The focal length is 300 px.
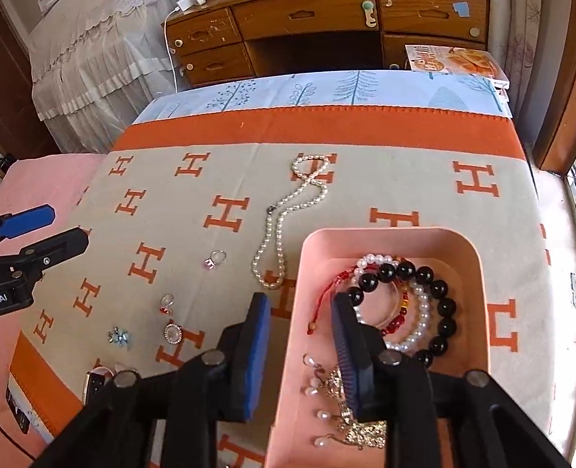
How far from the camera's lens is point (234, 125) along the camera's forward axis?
0.401 meters

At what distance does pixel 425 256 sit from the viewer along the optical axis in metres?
0.221

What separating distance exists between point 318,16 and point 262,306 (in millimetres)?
958

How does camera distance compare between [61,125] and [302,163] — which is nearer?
[302,163]

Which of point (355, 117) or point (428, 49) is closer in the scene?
point (355, 117)

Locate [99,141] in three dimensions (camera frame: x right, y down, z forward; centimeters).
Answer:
(-119.2, -56.8, 151.5)

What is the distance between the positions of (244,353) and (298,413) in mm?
144

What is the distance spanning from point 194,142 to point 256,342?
38.5cm

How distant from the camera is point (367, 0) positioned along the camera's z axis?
0.643m

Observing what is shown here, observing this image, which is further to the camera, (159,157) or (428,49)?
(428,49)

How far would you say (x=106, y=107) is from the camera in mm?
1273

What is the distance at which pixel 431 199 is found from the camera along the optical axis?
25.6cm

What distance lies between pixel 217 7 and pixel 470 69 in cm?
84.8

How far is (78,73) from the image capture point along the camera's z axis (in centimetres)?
111.7

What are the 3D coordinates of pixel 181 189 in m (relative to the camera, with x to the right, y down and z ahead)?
(-0.137, -0.057, 0.358)

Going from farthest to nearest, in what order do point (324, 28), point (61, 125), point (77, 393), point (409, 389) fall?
point (61, 125) → point (324, 28) → point (77, 393) → point (409, 389)

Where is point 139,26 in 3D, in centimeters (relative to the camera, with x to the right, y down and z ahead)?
(-65.8, -89.2, 92.9)

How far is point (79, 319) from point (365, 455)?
0.345m

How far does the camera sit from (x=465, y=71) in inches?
19.93

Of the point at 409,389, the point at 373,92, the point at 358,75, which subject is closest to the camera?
the point at 409,389

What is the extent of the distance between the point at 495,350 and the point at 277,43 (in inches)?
46.94

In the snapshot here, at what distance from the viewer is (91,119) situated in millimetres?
1368

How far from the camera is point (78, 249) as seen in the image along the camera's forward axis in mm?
169
